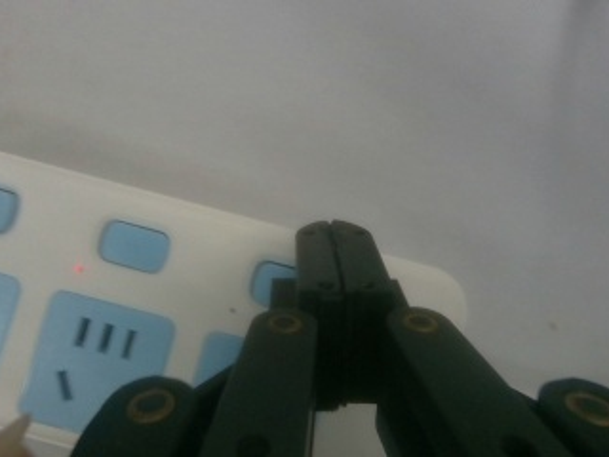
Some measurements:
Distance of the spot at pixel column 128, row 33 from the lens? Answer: 0.141 meters
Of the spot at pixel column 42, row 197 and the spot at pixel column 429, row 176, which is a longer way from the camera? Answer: the spot at pixel column 429, row 176
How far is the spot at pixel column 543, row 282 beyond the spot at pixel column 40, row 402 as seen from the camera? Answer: 0.041 meters
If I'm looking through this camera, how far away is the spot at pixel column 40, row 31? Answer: 0.139 meters
